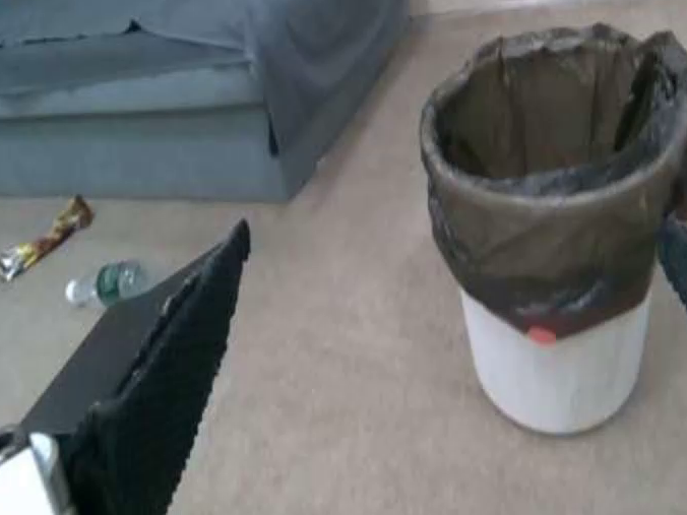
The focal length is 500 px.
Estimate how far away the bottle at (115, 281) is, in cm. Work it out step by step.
Physical size ~ 15.2 cm
Edges: (68, 300), (144, 270)
Size in the image = sqrt((144 - 68)**2 + (300 - 270)**2) = 82 px
Depth = focal length * physical size / size in the image = 500 * 15.2 / 82 = 92.7 cm
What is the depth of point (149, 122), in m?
1.025
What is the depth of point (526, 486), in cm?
51.5
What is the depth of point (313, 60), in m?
0.987
